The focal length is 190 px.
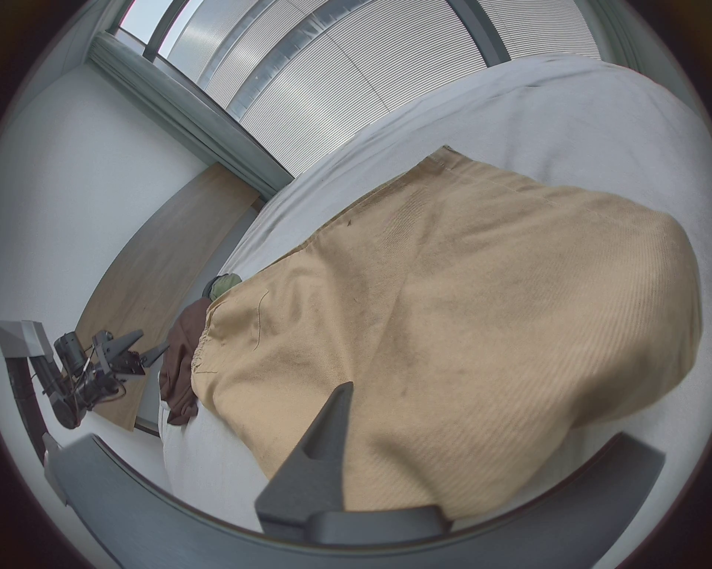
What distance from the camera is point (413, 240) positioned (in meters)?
0.15

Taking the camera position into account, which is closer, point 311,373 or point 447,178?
point 311,373

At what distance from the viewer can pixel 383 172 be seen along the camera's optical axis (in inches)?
10.22

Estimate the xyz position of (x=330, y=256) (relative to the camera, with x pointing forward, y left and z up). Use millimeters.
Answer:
(216, 29, 32)

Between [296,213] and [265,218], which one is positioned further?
[265,218]

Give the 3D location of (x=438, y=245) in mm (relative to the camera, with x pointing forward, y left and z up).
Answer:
(134, -62, 29)

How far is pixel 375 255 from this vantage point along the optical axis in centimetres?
17.2

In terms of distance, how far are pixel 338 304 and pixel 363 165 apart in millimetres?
311

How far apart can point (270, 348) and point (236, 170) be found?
134.8 centimetres

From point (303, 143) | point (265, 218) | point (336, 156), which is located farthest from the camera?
point (303, 143)

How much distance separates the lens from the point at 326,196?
0.36 metres

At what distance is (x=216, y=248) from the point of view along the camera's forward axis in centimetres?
88.5

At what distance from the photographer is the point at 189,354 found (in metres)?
0.33

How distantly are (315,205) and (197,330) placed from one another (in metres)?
0.39

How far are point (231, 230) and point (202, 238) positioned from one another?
0.595ft

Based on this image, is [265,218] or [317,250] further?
[265,218]

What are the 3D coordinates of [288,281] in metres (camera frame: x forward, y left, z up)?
(0.229, 0.083, 0.004)

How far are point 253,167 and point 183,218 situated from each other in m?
0.53

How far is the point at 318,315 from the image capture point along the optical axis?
0.17 meters

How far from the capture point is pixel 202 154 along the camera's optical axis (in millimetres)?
898

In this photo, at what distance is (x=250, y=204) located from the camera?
1.10 meters

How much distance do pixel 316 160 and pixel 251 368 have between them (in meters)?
1.24

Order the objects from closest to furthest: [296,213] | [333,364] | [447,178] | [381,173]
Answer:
1. [333,364]
2. [447,178]
3. [381,173]
4. [296,213]
